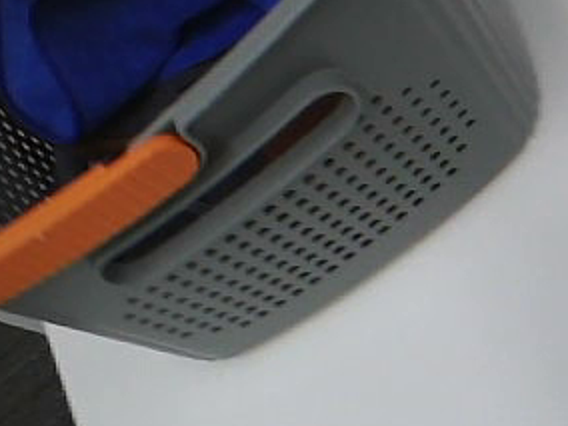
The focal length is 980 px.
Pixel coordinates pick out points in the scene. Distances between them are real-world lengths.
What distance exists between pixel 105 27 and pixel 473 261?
0.210 m

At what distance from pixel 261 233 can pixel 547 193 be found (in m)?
0.139

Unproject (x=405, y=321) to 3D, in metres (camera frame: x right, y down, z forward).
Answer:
(0.058, 0.052, 0.466)

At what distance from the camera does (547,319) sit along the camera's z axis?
43.0cm

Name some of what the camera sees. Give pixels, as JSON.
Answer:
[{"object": "orange band", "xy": [21, 251]}]

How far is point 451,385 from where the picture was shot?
444 mm

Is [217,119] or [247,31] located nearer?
[217,119]

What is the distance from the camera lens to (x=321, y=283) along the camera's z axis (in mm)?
459

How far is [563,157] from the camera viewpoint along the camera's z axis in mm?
451

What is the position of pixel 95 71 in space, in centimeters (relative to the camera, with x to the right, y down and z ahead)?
(-9.2, -6.9, 49.4)

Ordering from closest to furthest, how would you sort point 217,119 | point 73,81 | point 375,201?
1. point 217,119
2. point 375,201
3. point 73,81

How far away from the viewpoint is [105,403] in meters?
0.545

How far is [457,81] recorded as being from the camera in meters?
0.390

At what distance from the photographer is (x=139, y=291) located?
1.330 feet

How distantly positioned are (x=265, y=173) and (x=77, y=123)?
161mm

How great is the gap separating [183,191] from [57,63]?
0.159 metres

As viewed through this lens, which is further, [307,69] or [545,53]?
[545,53]

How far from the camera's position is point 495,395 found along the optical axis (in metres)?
0.432
